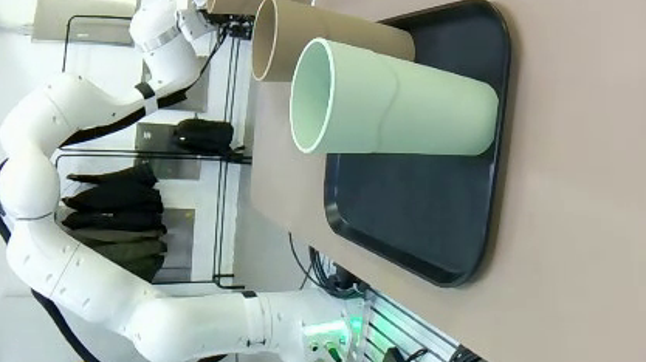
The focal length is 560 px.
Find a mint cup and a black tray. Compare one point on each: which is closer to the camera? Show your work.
Mint cup: pixel (360, 101), depth ≈ 38.2 cm
Black tray: pixel (419, 209), depth ≈ 56.6 cm
Depths: 38.2 < 56.6
Answer: mint cup
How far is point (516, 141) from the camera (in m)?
0.435
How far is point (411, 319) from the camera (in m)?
0.854
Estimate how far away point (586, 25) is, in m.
0.359
